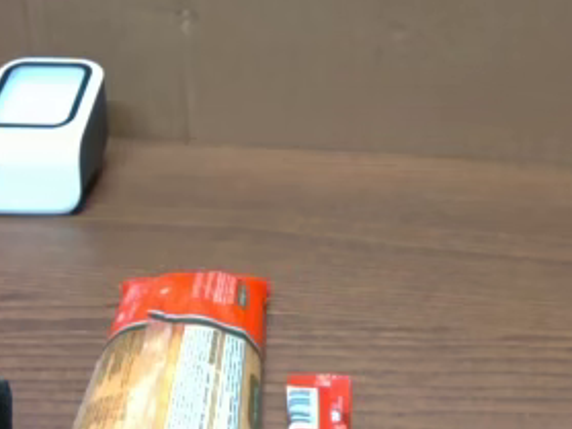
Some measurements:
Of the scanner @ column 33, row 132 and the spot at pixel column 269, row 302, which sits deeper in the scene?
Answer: The scanner @ column 33, row 132 is further away.
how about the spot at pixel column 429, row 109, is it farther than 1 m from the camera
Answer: No
